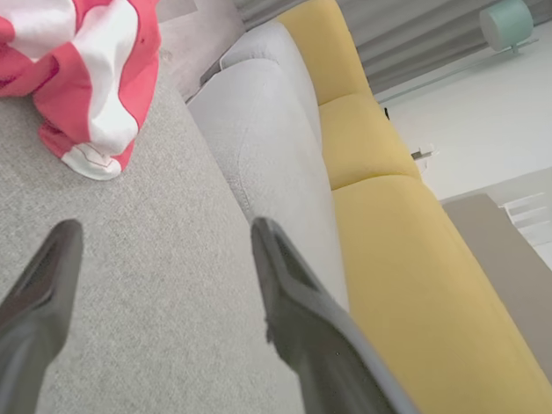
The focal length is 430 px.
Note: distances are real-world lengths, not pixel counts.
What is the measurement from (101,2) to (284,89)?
1.199 meters

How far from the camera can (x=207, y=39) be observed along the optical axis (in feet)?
7.156

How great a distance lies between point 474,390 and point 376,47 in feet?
10.586

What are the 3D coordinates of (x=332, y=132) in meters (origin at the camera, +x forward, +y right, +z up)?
(2.367, 0.281, 0.390)

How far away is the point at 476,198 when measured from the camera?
6.704 feet

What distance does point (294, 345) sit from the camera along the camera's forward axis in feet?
0.266

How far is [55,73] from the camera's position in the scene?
0.156 metres

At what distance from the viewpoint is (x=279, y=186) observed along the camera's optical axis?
0.763m

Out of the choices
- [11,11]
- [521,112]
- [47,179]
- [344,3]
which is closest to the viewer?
[11,11]

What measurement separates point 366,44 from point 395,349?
10.185 ft

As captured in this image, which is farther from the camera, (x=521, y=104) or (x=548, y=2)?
(x=548, y=2)

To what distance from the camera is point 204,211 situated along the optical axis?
0.329 metres

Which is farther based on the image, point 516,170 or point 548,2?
point 548,2

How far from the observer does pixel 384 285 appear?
1.229 meters

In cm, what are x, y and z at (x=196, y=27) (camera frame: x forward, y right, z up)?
(205.7, -37.9, 88.0)

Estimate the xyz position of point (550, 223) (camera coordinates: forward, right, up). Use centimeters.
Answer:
(207.7, 111.0, -6.7)

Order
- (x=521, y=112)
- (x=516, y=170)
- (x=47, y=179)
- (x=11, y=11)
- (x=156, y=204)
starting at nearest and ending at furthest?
1. (x=11, y=11)
2. (x=47, y=179)
3. (x=156, y=204)
4. (x=516, y=170)
5. (x=521, y=112)

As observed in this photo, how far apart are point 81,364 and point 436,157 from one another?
2.462 meters

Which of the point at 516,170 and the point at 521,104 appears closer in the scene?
the point at 516,170

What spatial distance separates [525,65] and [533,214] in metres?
1.485

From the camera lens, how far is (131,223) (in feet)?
0.734

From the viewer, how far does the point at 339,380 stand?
0.232ft

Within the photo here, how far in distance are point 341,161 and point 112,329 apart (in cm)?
187.1
